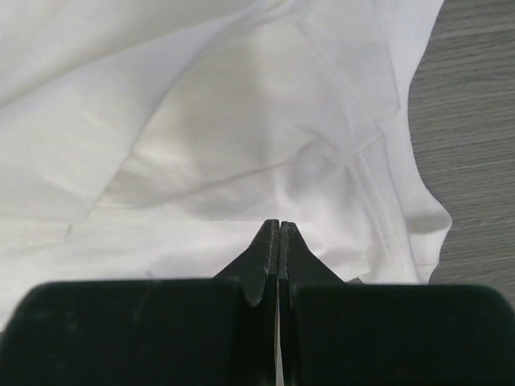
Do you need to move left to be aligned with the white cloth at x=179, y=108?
yes
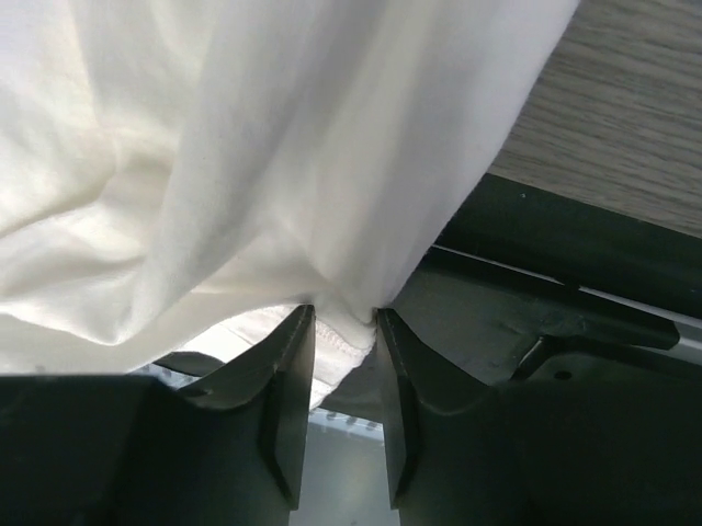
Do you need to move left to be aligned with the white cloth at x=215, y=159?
yes
